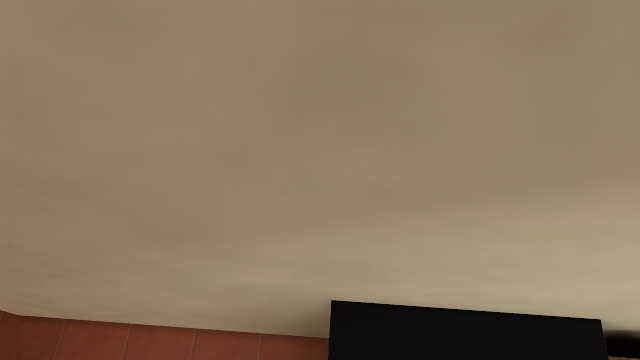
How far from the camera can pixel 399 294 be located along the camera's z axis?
126.0cm

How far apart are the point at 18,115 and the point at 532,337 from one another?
1405 mm

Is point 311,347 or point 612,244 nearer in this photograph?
point 612,244

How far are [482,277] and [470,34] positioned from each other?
2.609 feet

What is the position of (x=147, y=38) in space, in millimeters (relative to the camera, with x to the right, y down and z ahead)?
(-155, -127, 401)

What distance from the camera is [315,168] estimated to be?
1.986 feet

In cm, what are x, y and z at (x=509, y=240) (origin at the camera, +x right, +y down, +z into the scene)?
(34.1, 10.9, 80.4)

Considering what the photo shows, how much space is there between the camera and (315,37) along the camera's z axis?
15.18 inches

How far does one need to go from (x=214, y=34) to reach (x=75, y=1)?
0.11 m

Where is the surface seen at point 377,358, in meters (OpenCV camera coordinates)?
(0.170, 0.529, 1.323)

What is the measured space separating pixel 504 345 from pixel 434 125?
3.604ft

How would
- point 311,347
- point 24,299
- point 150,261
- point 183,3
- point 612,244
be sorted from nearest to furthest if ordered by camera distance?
point 183,3
point 612,244
point 150,261
point 24,299
point 311,347

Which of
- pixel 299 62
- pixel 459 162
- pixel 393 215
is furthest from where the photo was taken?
pixel 393 215

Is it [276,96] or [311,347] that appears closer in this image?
[276,96]

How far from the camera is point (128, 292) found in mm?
1527

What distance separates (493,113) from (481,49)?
0.331 feet

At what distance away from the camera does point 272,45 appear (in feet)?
1.31

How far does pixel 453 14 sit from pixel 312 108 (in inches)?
7.06

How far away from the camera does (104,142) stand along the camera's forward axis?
0.58 meters

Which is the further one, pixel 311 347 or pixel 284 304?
pixel 311 347

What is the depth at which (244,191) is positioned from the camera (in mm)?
691

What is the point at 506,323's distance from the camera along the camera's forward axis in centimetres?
136.7

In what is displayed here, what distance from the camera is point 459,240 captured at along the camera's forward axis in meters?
0.82
